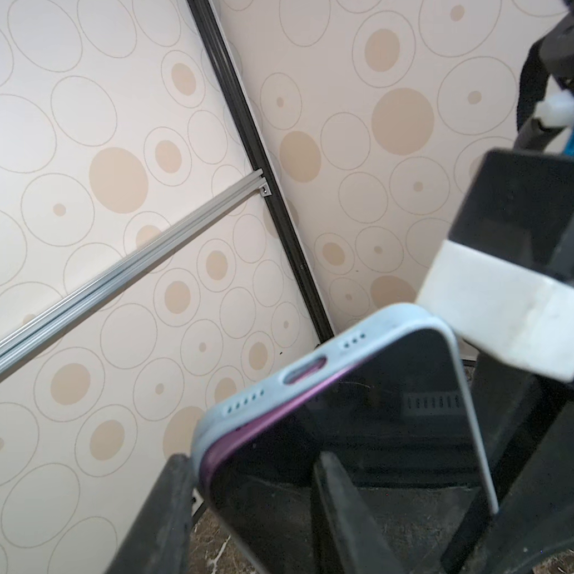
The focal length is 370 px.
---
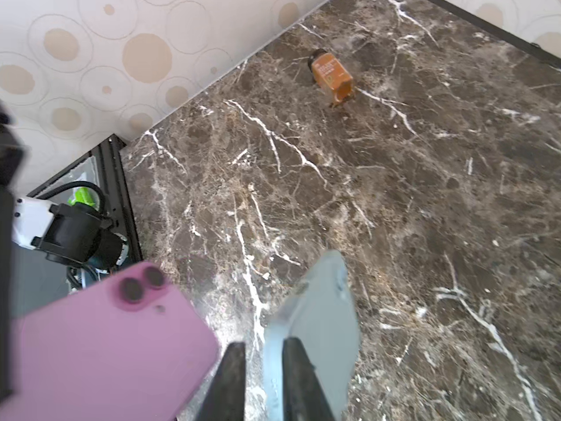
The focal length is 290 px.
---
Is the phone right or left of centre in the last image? Left
